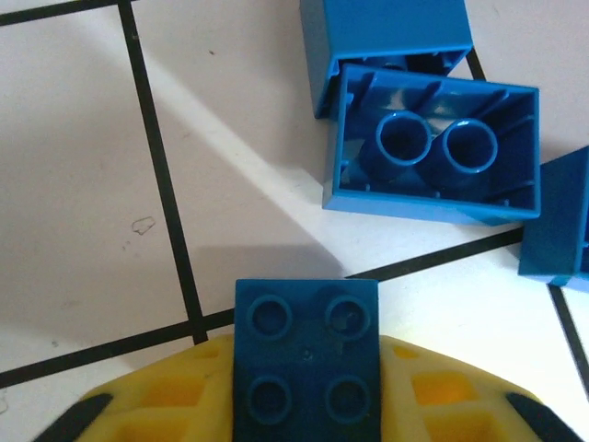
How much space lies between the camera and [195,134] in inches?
4.12

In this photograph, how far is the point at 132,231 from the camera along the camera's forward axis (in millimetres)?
100

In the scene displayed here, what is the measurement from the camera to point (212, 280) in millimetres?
99

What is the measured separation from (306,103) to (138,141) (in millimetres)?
50

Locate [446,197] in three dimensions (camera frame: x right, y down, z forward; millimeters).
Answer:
(41, -7, 96)

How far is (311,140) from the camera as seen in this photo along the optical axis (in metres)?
0.106

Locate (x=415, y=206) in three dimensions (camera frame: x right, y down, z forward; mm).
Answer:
(29, -4, 85)

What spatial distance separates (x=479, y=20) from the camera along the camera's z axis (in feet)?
0.377

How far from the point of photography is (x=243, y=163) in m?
0.104

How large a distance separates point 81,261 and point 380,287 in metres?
0.082

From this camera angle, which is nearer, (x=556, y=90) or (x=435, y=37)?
(x=435, y=37)

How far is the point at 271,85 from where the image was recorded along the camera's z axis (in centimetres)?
10.8

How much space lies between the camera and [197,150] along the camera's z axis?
104mm

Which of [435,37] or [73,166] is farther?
[73,166]

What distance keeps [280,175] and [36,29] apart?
84 mm

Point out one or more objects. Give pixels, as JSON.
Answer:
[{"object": "blue four-stud lego", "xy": [305, 341]}]

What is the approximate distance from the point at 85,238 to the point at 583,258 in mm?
128
